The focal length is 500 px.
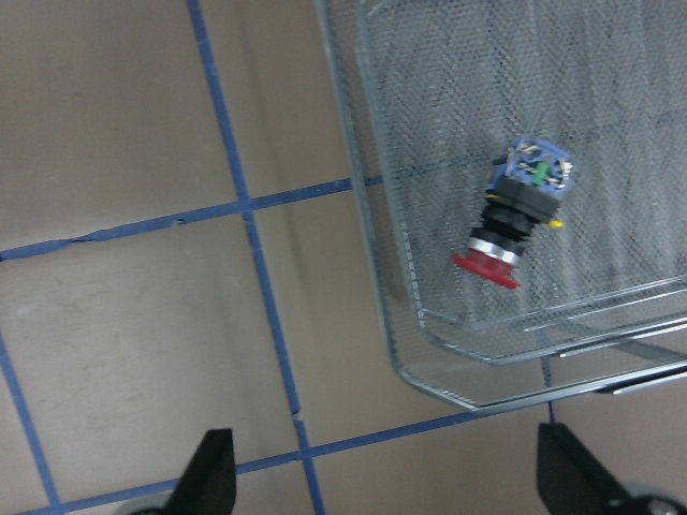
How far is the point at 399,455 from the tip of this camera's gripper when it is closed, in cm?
34.9

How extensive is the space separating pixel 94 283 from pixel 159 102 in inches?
6.52

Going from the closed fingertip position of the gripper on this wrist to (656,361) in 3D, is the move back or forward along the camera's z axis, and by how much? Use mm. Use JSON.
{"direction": "forward", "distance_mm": 139}

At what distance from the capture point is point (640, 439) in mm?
494

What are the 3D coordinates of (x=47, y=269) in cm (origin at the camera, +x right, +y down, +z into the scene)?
(-25.6, 1.1, 42.9)

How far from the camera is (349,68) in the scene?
41.3 centimetres

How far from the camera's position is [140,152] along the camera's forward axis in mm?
418

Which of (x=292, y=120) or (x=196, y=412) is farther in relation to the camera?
(x=196, y=412)

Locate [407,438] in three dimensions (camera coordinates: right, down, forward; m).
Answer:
(0.059, 0.173, 0.478)

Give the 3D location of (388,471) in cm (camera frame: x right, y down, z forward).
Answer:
(4.1, 20.7, 48.3)

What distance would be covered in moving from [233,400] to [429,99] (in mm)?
319

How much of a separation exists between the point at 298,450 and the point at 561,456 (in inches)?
15.07

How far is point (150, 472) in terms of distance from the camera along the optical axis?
0.47 meters

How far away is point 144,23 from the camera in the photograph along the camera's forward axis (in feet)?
1.31

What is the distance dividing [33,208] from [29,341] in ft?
0.39

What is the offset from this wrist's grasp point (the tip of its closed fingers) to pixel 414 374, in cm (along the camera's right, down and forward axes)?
(3.1, 1.5, 15.0)

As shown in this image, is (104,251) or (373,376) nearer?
(104,251)

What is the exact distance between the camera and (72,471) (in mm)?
461

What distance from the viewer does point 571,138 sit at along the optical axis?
0.42 m

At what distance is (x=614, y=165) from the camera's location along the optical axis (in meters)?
0.43

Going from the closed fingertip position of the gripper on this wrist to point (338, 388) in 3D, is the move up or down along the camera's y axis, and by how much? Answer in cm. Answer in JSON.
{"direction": "down", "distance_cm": 6.5}

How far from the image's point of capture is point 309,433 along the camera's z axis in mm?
471

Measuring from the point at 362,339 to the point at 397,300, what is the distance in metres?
0.05

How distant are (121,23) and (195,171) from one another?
0.13 m

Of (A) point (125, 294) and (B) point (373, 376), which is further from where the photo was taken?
(B) point (373, 376)
